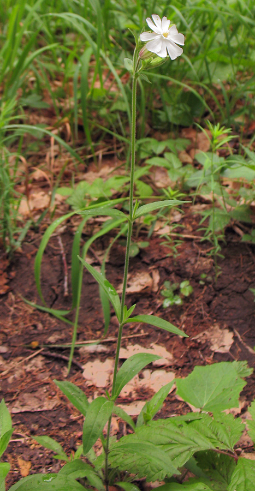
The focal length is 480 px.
Do you know how wide the dry leaf at <98, 372> is? A rough figure will do.
27 millimetres

What distance is the dry stick at <64, 267> from the camera at? A rough figure will do.
481 millimetres

For a 10 millimetres opening, is the white flower at <162, 37> narrow enough? Reply YES or NO.
NO

Need the closer of the white flower at <162, 37> and the dry leaf at <98, 372> to the camera.
The white flower

The broad green leaf at <213, 386> and the dry stick at <64, 267>: distance? A rough figure will do.
199 millimetres

How long is the dry stick at <64, 267> physically? A rough figure will do.
61 millimetres

